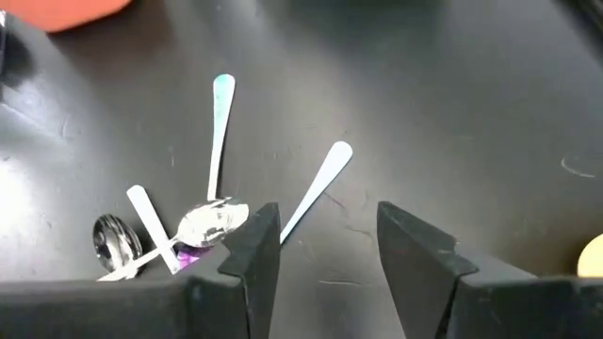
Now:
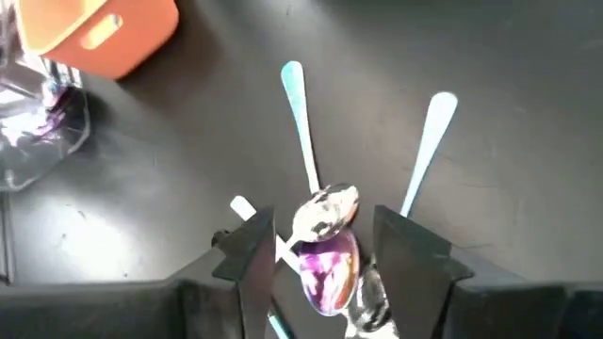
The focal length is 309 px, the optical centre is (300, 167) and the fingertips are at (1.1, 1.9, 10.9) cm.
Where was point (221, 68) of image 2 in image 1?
[167, 53]
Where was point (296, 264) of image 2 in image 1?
[172, 264]
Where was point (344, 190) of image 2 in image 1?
[240, 204]
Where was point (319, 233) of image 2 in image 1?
[207, 237]
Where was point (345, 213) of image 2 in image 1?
[235, 225]
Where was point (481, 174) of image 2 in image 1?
[353, 220]
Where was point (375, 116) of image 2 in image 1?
[284, 144]
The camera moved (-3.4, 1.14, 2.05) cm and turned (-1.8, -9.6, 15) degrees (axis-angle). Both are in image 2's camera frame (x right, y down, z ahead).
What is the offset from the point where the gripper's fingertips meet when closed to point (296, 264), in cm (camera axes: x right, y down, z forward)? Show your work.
In image 1: (172, 264)
Lens distortion: small
Without the rotation = (172, 264) rotated by (1.8, 9.6, -15) degrees = (256, 271)
Parallax in x = 256 - 296 = -40 px
Pixels from centre = 256 - 300 = -44 px
Depth = (focal length * move right - pixels from centre * move ahead) / parallax = (309 * (-3.4) - (-44) * 2.05) / (-40) = (-1050.6 - (-90.2)) / (-40) = -960.4 / (-40) = 24.0 cm
Right of the camera = (x - centre x) * depth / focal length = (296 - 300) * 24.0 / 309 = -0.3 cm
Down from the camera = (y - centre y) * depth / focal length = (264 - 167) * 24.0 / 309 = 7.5 cm
From the fingertips = (right, down, depth) - fingertips = (-0.3, 7.5, 24.0) - (1.1, 1.9, 10.9) = (-1.4, 5.6, 13.1) cm
If I closed now, would that point be between the fingertips? no
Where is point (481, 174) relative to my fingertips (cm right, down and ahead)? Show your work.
In image 1: (353, 220)
Lens distortion: small
Without the rotation = (353, 220) rotated by (1.8, 9.6, -15) degrees = (419, 189)
Parallax in x = 419 - 481 = -62 px
Pixels from centre = 419 - 300 = 119 px
Depth = (focal length * move right - pixels from centre * move ahead) / parallax = (309 * (-3.4) - 119 * 2.05) / (-62) = (-1050.6 - 243.95) / (-62) = -1294.55 / (-62) = 20.9 cm
Right of the camera = (x - centre x) * depth / focal length = (481 - 300) * 20.9 / 309 = 12.2 cm
Down from the camera = (y - centre y) * depth / focal length = (174 - 167) * 20.9 / 309 = 0.5 cm
From the fingertips = (right, down, depth) - fingertips = (12.2, 0.5, 20.9) - (1.1, 1.9, 10.9) = (11.1, -1.4, 10.0) cm
If I closed now, would that point be between the fingertips? no
